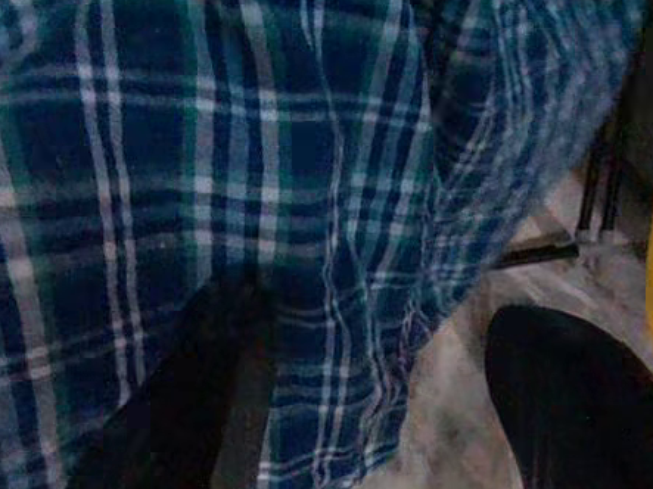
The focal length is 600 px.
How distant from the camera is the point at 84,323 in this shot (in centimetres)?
10.3

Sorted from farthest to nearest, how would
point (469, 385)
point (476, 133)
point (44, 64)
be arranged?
point (469, 385) → point (476, 133) → point (44, 64)

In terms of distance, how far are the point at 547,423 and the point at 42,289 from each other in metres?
0.076

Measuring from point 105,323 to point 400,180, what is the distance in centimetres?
7.0

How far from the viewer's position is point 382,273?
5.76 inches

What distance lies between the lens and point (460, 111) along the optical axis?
15.2cm

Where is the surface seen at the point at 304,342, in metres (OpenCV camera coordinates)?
(-0.004, 0.019, 0.114)

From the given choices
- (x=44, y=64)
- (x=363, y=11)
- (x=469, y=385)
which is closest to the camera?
(x=44, y=64)

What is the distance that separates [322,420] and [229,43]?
7.3 centimetres

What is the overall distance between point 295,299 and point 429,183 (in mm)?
53

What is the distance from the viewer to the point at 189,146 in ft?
0.329

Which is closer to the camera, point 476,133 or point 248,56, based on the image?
point 248,56

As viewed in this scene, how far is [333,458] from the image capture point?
0.410 feet

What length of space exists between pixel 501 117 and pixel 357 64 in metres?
0.058

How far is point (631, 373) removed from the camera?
0.226 feet

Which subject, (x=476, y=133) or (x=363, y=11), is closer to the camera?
(x=363, y=11)

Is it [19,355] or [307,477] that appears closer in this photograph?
[19,355]

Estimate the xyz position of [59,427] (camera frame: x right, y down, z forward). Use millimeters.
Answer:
(-46, 32, 102)

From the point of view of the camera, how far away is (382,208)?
0.453ft

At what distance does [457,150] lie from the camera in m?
0.155

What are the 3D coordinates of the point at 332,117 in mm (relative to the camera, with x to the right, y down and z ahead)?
(1, -23, 112)

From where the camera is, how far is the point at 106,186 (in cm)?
9.5

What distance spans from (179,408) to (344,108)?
0.227 feet
